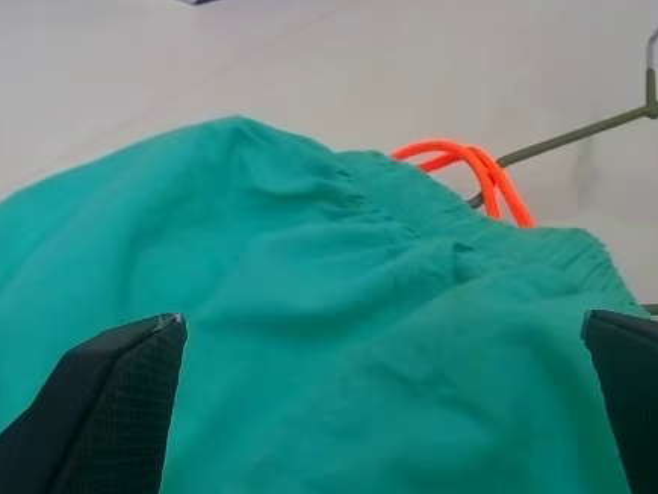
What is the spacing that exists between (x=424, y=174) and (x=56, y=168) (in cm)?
17.8

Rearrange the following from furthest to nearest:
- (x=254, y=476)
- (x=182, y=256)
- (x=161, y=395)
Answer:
1. (x=182, y=256)
2. (x=254, y=476)
3. (x=161, y=395)

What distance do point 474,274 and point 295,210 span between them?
0.244ft

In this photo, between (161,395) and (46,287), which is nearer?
(161,395)

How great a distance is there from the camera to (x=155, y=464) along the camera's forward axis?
86 mm

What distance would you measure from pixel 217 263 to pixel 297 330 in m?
0.043

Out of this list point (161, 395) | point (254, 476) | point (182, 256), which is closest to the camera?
point (161, 395)

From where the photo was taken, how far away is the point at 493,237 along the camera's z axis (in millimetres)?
187

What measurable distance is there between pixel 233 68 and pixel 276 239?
0.234 m

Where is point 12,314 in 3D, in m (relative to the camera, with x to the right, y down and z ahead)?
(-0.091, 0.020, 0.170)

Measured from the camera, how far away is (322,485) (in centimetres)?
13.3

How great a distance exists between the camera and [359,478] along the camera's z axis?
0.130 m

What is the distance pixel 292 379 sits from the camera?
6.28 inches

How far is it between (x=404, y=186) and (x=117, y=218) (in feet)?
0.326

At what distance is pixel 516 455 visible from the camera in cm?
12.4

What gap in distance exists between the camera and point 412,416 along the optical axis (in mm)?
136

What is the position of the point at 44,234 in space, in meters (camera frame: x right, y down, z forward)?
(-0.094, -0.004, 0.197)

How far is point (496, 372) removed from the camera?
0.443 ft

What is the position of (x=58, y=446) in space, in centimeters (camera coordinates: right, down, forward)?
(-2.8, 2.1, 6.1)

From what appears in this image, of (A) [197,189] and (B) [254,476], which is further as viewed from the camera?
(A) [197,189]

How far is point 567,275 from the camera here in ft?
0.518

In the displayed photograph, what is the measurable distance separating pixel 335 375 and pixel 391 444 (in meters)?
0.023
